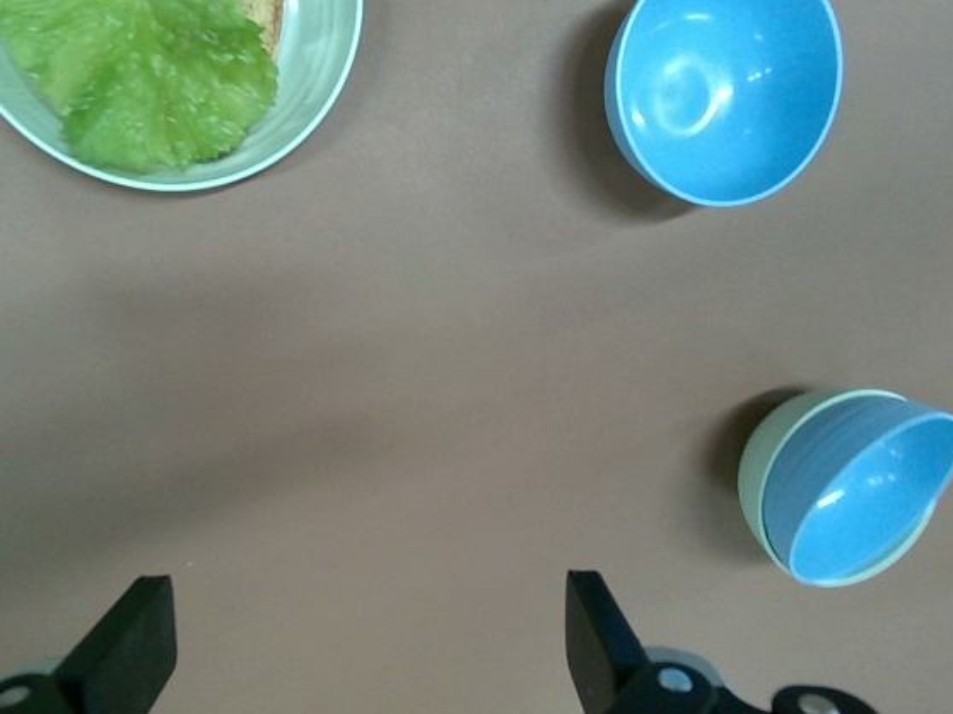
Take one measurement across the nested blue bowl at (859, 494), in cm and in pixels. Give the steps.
Actual size ~ 12.9 cm
Edges: (799, 579), (903, 398)
Apparent size = sqrt((903 - 799)**2 + (579 - 398)**2) = 209 px
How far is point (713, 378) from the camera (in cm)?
44.6
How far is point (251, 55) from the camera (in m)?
0.324
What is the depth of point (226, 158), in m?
0.355
